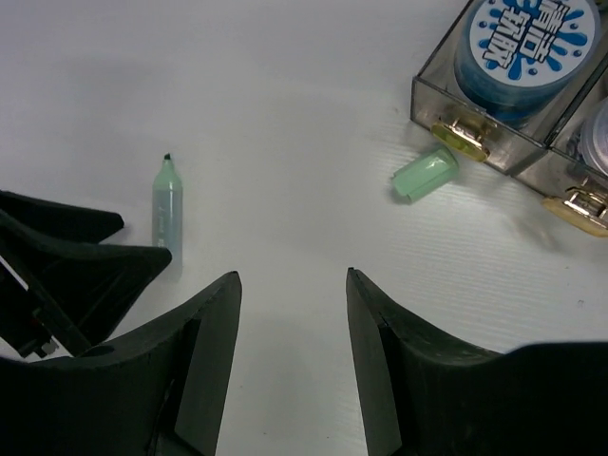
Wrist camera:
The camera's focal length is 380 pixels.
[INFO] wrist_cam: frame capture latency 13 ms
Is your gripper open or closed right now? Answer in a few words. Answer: It's open.
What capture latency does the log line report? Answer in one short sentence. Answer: The log reports a capture latency of 13 ms.
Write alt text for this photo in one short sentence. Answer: A robot gripper above a pale tabletop, with a marker on the left and a box of jars at the upper right.
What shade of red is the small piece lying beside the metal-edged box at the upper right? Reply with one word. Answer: Green
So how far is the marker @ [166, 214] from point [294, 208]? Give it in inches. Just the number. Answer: 4.2
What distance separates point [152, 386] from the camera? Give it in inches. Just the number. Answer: 2.5
